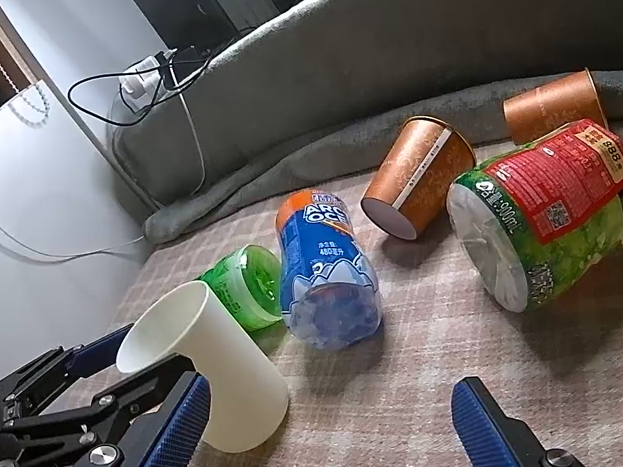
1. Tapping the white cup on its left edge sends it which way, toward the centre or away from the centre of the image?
toward the centre
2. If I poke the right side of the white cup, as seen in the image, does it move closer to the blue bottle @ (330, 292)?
no
